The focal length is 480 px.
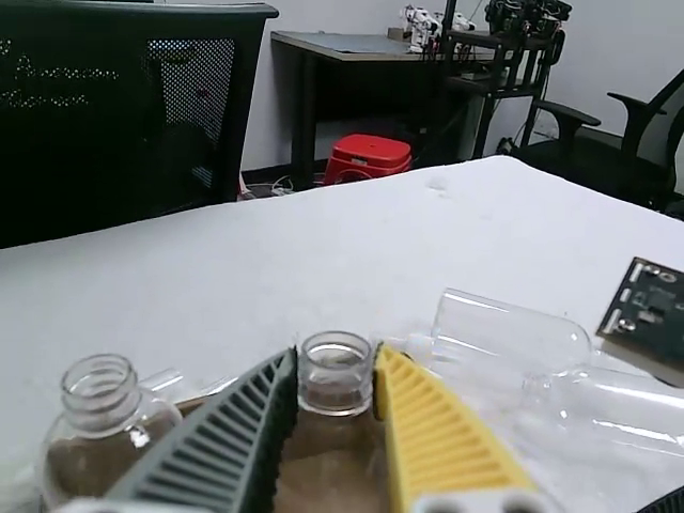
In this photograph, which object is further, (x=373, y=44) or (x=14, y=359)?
(x=373, y=44)

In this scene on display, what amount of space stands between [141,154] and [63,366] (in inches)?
11.99

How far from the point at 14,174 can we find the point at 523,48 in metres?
1.609

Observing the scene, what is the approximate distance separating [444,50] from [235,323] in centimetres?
177.1

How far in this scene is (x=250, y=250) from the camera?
1.379ft

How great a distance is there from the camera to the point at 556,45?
5.682ft

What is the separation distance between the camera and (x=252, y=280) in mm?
381

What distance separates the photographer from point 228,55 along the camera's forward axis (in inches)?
19.87

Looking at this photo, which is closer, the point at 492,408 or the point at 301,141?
the point at 492,408

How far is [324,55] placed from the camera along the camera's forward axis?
177.6 centimetres

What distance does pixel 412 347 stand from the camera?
32.7 centimetres

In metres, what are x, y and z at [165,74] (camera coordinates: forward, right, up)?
(0.476, -0.175, 0.179)

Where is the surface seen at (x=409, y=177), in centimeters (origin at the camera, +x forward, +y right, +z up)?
(59.9, 8.3, 9.8)

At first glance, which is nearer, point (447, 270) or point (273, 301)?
point (273, 301)

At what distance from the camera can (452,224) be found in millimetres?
496

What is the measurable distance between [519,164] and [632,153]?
4.145ft

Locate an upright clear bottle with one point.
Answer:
(333, 374)

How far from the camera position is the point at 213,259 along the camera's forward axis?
40.2cm
